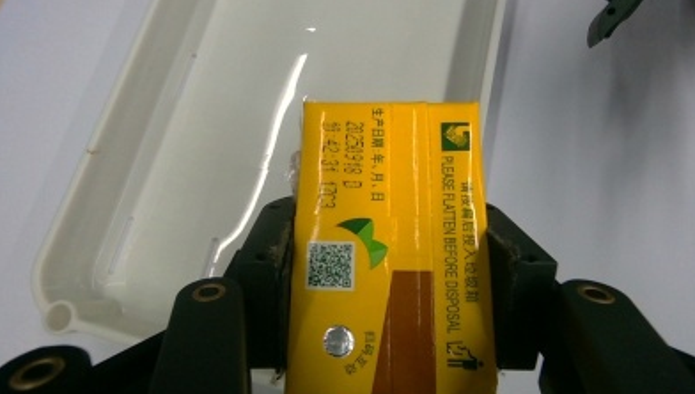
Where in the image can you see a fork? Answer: not in the image
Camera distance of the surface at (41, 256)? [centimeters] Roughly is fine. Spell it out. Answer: nineteen centimetres
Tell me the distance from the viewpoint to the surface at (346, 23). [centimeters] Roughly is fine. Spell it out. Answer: twenty-six centimetres
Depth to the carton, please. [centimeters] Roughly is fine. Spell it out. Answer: eight centimetres
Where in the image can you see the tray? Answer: (101, 203)
